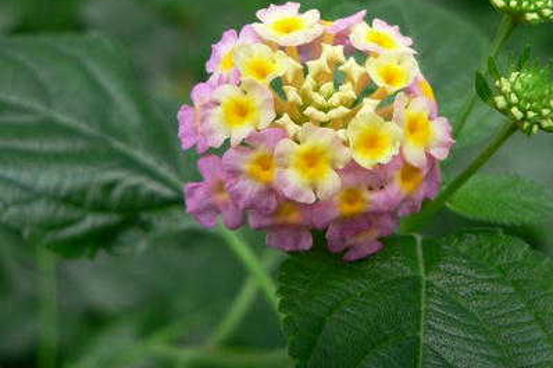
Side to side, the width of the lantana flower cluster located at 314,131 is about 3 cm.
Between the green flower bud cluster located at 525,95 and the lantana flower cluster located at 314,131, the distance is 2 cm.
